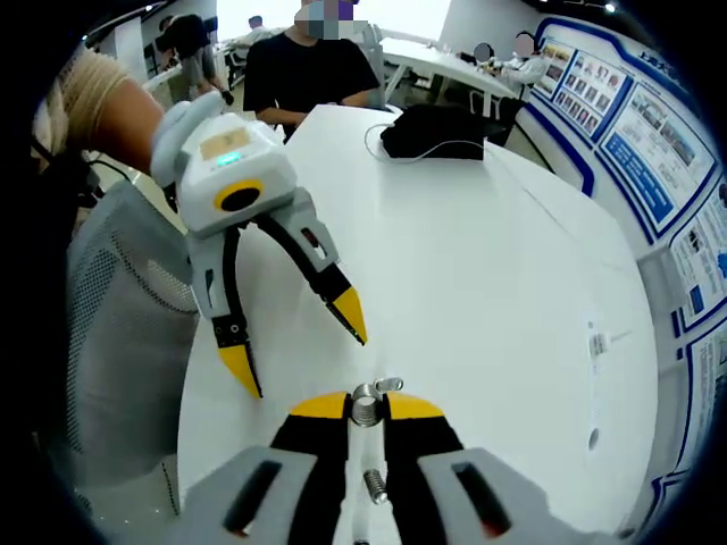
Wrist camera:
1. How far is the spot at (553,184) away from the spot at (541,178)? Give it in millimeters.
57 millimeters.
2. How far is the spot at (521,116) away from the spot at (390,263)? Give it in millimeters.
4038 millimeters.
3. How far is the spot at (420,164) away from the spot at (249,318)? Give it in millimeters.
371 millimeters.
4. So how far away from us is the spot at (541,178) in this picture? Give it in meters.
0.473 meters.
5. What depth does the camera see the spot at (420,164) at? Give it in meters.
0.391 meters.
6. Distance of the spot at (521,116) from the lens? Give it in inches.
96.2 inches.
